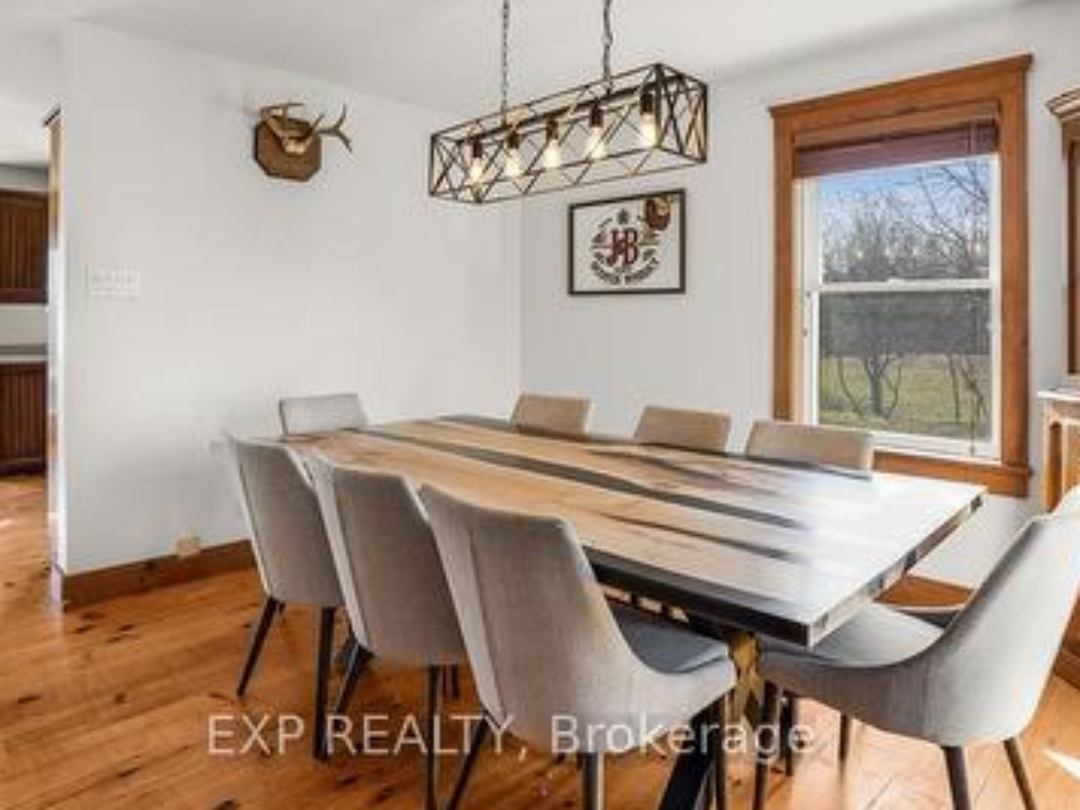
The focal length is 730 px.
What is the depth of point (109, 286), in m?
3.189
